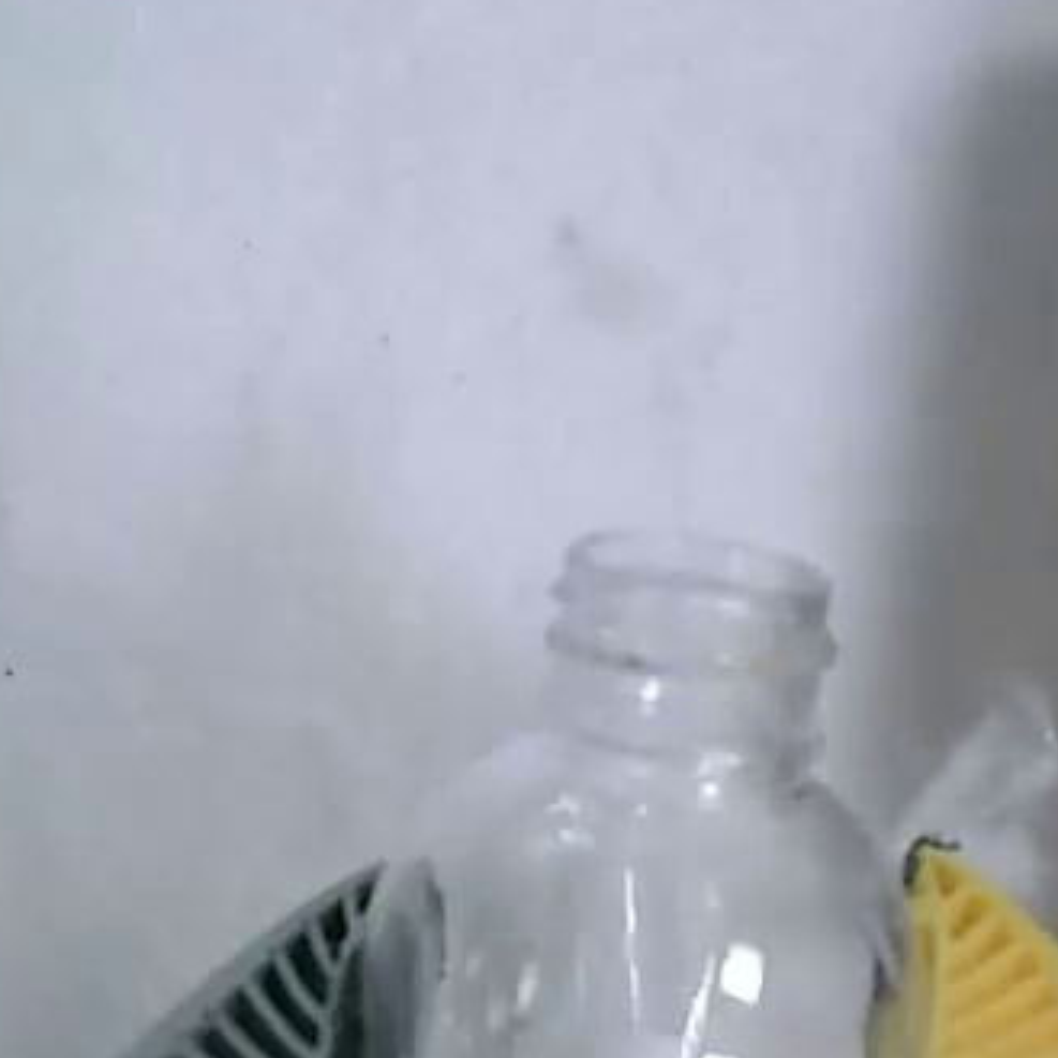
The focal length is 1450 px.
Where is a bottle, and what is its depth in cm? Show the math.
Position in the image: (541, 1021)
Endpoints: (367, 988), (894, 995)
Size in pixels = sqrt((894 - 367)^2 + (995 - 988)^2) = 527 px
True size: about 4.1 cm
Distance from the camera = focal length * true size / size in pixels = 1450 * 4.1 / 527 = 11.3 cm
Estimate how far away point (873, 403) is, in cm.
22.2
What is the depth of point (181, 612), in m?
0.213
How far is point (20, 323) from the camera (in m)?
0.229
